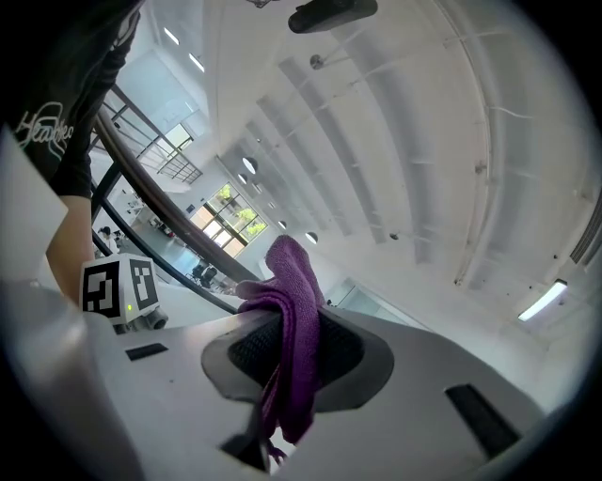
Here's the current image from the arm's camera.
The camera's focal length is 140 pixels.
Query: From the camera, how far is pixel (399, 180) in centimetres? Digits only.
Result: 249
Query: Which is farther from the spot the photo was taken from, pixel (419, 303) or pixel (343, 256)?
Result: pixel (343, 256)
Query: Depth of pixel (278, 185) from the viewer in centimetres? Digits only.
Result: 651
